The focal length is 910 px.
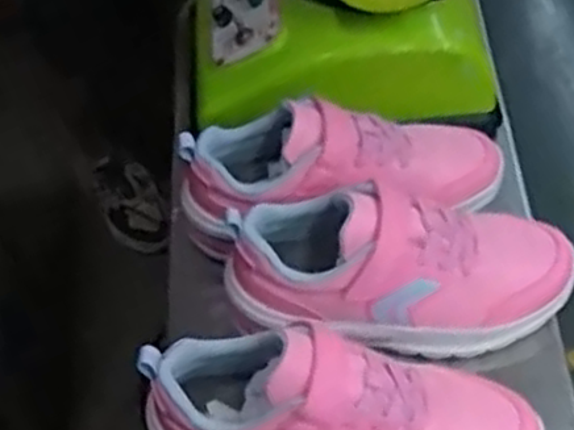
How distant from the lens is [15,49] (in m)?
1.50

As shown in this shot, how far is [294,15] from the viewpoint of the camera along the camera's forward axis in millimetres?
693

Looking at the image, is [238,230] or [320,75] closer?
[238,230]

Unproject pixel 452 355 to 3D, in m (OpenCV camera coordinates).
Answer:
(0.106, 0.091, 0.599)

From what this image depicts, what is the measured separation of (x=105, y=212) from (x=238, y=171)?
907mm

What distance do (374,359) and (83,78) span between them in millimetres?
1169

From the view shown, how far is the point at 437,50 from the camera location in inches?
27.00

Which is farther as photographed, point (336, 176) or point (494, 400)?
point (336, 176)

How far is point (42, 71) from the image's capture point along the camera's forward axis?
60.55 inches

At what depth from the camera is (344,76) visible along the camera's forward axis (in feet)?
2.24

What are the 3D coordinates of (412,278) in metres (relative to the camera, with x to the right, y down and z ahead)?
(0.077, 0.039, 0.571)

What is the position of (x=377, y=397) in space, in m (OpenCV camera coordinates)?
(0.049, 0.101, 0.504)

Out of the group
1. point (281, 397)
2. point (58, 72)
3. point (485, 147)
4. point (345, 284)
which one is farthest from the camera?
point (58, 72)

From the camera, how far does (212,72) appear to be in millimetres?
712

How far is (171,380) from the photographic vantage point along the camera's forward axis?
515 millimetres

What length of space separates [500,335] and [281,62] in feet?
0.82

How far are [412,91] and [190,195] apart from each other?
18.7cm

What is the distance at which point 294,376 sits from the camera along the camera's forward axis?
0.49m

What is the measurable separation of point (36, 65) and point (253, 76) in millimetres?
943

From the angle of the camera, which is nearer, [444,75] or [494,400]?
[494,400]

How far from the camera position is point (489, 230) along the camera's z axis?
0.60 m

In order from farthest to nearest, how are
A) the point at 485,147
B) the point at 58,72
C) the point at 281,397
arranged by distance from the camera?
1. the point at 58,72
2. the point at 485,147
3. the point at 281,397

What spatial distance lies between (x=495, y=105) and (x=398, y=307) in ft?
0.72
